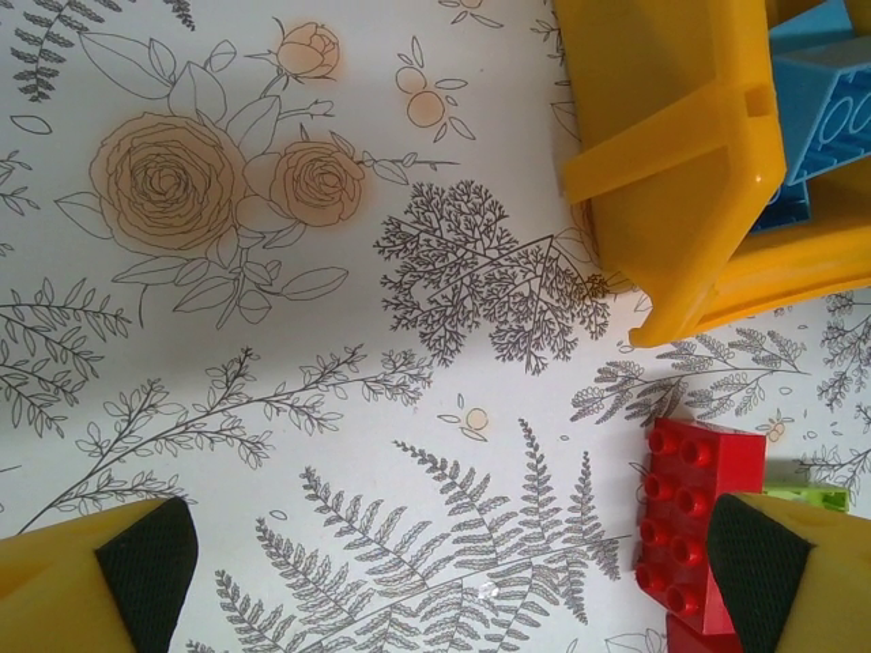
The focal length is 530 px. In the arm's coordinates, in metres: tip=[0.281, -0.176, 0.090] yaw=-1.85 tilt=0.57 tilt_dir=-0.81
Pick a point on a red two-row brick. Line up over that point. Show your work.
Red two-row brick: pixel (687, 523)
Spot straight below the gripper: (374, 445)
Error right in the image ≈ 0.101 m
Error up in the image ≈ -0.029 m
Image right, in the arm's axes = (cos(yaw), sin(yaw)) = (cos(-1.85), sin(-1.85)) = (-0.276, -0.961)
Image up, in the arm's axes = (-sin(yaw), cos(yaw)) = (0.961, -0.276)
Move = error right × image right + error up × image up = 0.101 × (-0.276, -0.961) + (-0.029) × (0.961, -0.276) = (-0.056, -0.089) m
Goal = tip + move = (0.281, -0.176) + (-0.056, -0.089) = (0.225, -0.265) m
Distance to move = √((-0.056)² + (-0.089)²) = 0.105 m
Lined up already (within 0.02 m)? 0.105 ≥ 0.02, so no
